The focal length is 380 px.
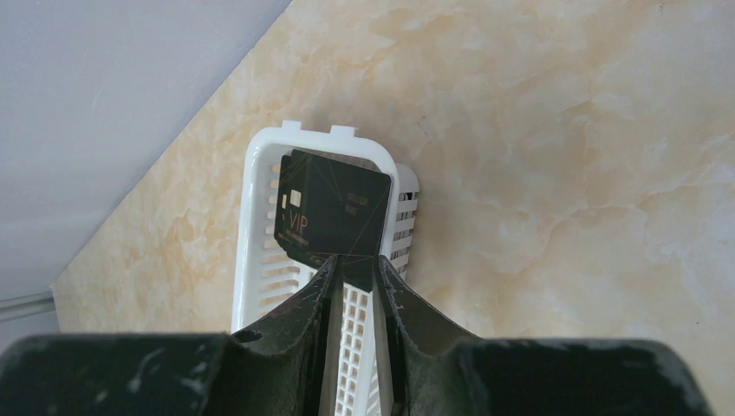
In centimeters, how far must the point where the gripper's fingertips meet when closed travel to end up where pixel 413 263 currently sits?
6.2

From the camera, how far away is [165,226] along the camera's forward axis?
36.6 cm

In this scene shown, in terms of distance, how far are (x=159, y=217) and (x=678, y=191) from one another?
40.2 cm

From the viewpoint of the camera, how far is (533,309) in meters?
0.168

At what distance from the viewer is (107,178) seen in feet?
1.256

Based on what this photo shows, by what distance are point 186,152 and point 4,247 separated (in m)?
0.306

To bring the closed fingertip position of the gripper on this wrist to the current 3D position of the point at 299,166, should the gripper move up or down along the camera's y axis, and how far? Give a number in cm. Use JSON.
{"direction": "up", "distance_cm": 4.5}

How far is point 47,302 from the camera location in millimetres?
644

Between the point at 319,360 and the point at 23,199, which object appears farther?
the point at 23,199

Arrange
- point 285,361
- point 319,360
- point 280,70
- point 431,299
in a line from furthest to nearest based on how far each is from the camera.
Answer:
point 280,70
point 431,299
point 319,360
point 285,361

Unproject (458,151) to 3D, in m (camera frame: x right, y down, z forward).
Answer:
(0.045, -0.029, 0.184)

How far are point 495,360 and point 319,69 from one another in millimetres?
229

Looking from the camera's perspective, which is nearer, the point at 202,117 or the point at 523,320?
the point at 523,320

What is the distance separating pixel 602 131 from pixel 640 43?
0.033 m

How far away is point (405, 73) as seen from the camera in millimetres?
198

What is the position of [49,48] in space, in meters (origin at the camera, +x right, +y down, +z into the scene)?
(-0.189, -0.096, 0.221)

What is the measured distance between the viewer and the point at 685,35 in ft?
0.430

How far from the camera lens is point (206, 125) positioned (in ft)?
1.022

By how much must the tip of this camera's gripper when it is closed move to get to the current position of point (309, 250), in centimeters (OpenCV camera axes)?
(-2.9, 0.2, 6.2)

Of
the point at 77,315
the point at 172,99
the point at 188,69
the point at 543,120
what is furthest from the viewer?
the point at 77,315

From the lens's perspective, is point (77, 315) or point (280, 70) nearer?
point (280, 70)

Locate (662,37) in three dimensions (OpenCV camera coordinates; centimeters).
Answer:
(10.7, -6.3, 13.5)

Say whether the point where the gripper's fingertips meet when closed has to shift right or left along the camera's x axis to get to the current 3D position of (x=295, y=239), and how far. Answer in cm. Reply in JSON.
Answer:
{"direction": "left", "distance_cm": 3.8}

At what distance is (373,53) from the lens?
0.688 ft

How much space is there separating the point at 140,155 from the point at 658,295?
1.348ft

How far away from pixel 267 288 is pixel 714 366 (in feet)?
0.730

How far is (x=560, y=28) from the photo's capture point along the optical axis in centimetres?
15.4
